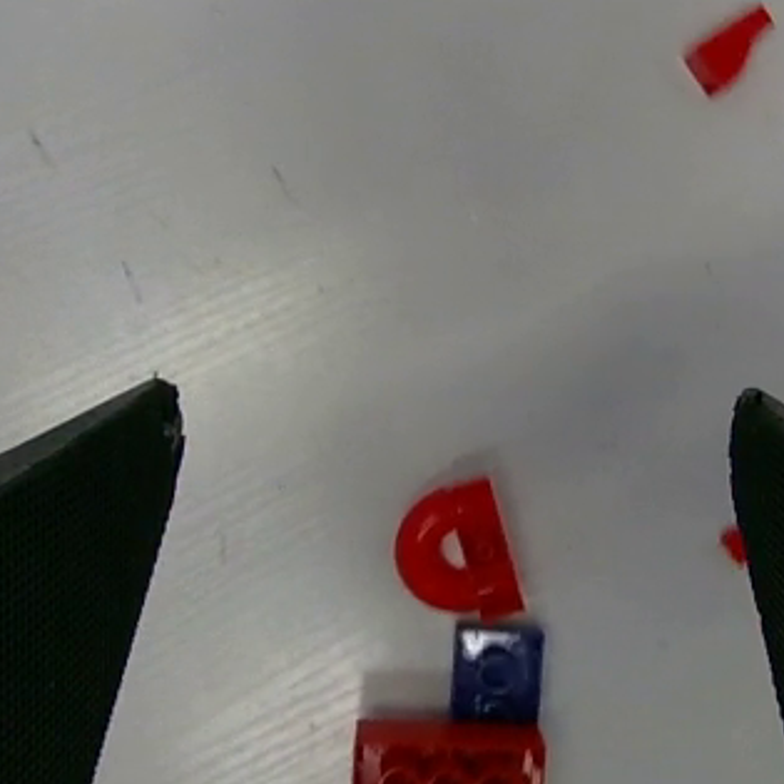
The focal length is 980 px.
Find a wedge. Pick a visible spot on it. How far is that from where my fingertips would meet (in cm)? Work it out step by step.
Where the fingertips would meet: pixel (450, 403), depth ~ 14.9 cm
Wedge: pixel (725, 51), depth ~ 36.8 cm
Forward = object depth - fingertip depth = 36.8 - 14.9 = 21.9 cm
Right of the fingertips ~ 9.5 cm
Down from the fingertips ~ -10.7 cm
Straight-line distance = sqrt(forward**2 + right**2 + down**2) = sqrt(21.9**2 + 9.5**2 + (-10.7)**2) = 26.2 cm
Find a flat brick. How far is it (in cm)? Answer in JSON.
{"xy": [446, 780], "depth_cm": 32.2}
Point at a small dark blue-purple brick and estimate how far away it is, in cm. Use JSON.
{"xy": [496, 668], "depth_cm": 34.3}
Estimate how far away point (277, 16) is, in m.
0.362
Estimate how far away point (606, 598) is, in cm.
35.8
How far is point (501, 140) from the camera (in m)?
0.366
